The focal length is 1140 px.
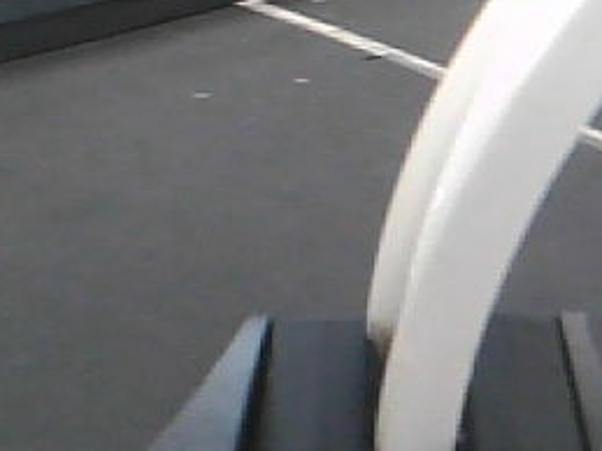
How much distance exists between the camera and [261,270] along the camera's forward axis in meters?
0.782

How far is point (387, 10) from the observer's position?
1249mm

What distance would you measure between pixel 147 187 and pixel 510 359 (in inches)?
30.95

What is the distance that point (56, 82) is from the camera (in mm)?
1054

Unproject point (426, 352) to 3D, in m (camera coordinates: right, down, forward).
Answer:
(0.010, 0.010, 0.093)

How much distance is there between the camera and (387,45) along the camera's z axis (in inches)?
45.86

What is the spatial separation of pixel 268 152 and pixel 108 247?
0.179m

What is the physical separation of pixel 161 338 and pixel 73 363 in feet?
0.173

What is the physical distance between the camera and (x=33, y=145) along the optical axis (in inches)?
37.03

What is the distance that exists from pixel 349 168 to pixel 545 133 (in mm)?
835

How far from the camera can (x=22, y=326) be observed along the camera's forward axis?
728 millimetres

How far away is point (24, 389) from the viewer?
2.223 feet

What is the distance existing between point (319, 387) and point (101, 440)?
56.5 cm

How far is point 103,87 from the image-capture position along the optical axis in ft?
3.432

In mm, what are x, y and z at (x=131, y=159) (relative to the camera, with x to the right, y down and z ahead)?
(-133, -53, 917)

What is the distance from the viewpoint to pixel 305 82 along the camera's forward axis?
3.473 feet

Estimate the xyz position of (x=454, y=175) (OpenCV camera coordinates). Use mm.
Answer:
(12, -4, 89)
